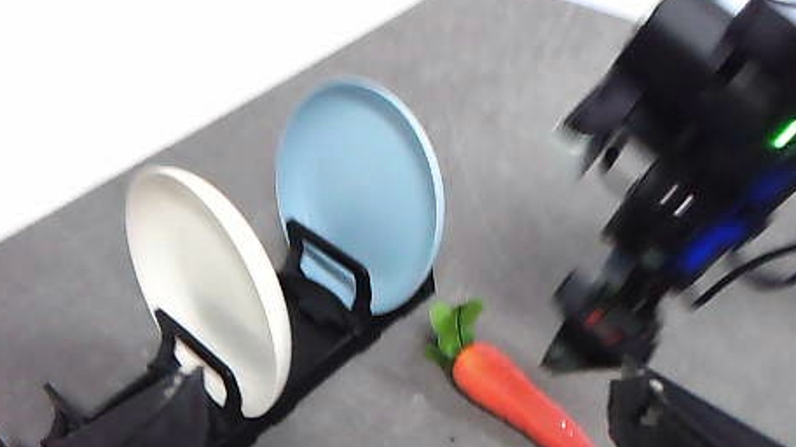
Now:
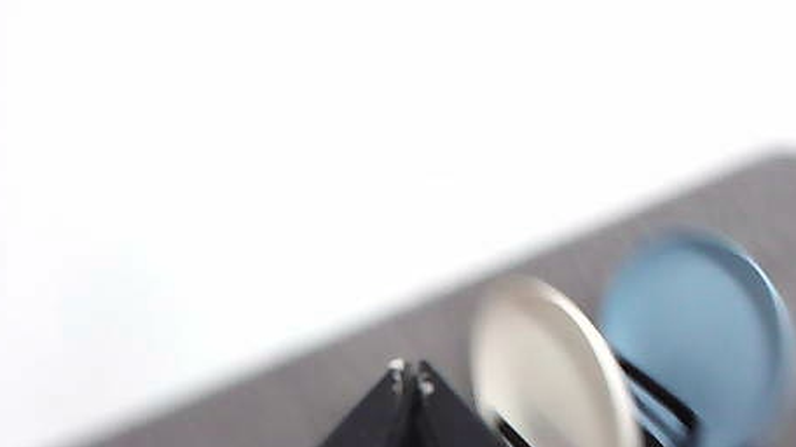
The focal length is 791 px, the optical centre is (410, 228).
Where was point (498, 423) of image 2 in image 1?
[167, 314]
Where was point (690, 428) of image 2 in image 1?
[364, 279]
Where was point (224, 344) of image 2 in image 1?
out of view
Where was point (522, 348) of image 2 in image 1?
[175, 231]
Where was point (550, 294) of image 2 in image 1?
[179, 171]
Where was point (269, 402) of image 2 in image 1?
out of view
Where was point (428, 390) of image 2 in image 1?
on the gripper
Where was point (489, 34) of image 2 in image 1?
out of view
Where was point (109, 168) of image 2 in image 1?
out of view
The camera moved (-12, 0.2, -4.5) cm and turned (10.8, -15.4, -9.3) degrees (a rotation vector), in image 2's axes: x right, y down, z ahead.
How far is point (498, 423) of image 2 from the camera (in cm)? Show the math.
In image 1: (167, 314)
Lens distortion: small
Without the rotation = (167, 314) rotated by (-10.8, 15.4, 9.3) degrees = (360, 439)
Shift in x = 360 - 498 = -138 px
Pixels from centre = 360 - 410 = -50 px
Depth = (focal length * move right - pixels from centre * move ahead) / shift = (791 * (-12) - (-50) * (-4.5)) / (-138) = (-9492 - 225) / (-138) = -9717 / (-138) = 70.4 cm
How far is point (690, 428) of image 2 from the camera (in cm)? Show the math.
In image 1: (364, 279)
Lens distortion: small
Without the rotation = (364, 279) rotated by (-10.8, 15.4, 9.3) degrees = (560, 444)
Shift in x = 560 - 690 = -130 px
Pixels from centre = 560 - 410 = 150 px
Depth = (focal length * move right - pixels from centre * move ahead) / shift = (791 * (-12) - 150 * (-4.5)) / (-130) = (-9492 - (-675)) / (-130) = -8817 / (-130) = 67.8 cm
